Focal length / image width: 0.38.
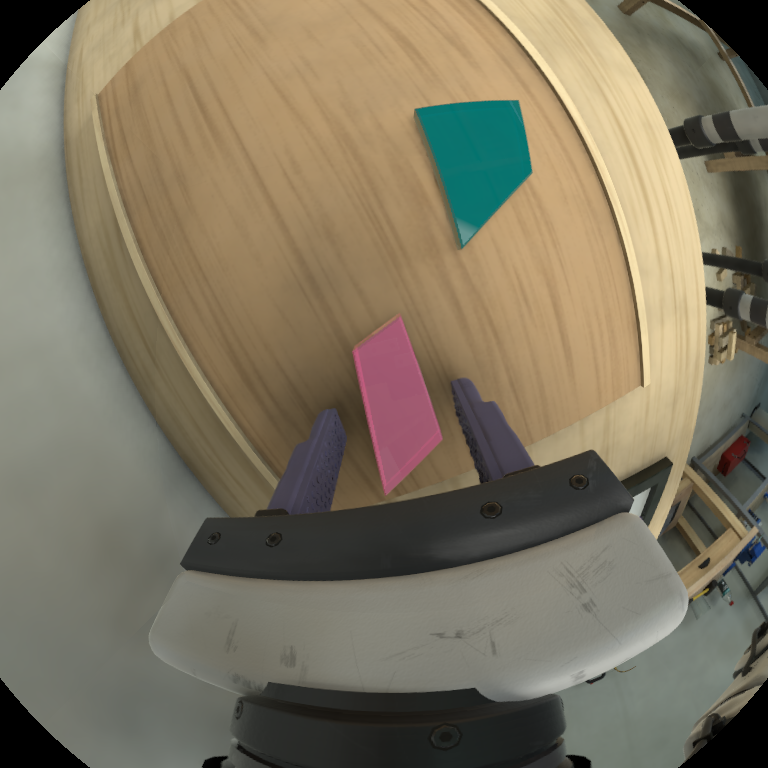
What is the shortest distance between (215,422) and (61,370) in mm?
138

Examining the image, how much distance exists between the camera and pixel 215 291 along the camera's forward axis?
14.7 cm

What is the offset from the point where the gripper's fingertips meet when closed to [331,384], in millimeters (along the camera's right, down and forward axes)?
(-37, -14, 17)

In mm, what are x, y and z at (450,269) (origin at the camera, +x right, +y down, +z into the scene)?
(34, -59, 140)

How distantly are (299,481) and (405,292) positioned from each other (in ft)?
0.342

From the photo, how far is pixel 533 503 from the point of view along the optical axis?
0.051 m

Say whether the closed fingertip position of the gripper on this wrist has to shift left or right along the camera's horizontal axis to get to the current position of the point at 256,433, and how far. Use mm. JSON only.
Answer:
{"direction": "left", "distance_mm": 94}

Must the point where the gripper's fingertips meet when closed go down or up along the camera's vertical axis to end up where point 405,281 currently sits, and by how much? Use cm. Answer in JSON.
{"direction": "up", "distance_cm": 6.7}

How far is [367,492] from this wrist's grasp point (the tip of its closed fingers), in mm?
84

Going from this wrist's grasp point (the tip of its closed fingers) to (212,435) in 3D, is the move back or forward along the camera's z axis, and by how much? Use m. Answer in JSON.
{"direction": "forward", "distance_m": 0.048}

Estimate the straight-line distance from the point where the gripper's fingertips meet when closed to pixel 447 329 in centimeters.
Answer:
5.2

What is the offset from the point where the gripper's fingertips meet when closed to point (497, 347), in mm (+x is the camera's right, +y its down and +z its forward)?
(58, -35, 4)

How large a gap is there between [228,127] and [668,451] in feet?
1.505

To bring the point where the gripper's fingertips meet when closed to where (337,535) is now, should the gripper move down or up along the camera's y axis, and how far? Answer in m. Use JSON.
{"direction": "down", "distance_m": 0.019}

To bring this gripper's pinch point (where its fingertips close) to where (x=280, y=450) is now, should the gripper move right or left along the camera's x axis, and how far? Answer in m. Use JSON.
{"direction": "left", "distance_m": 0.078}

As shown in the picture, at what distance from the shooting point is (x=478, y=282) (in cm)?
14.2

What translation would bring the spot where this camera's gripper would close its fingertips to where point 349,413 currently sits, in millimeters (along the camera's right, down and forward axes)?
(-27, 4, 24)

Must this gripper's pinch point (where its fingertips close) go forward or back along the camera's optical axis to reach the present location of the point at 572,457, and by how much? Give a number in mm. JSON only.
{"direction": "back", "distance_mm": 94}

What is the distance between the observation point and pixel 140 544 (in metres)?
0.139

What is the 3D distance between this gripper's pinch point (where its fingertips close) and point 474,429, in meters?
0.057
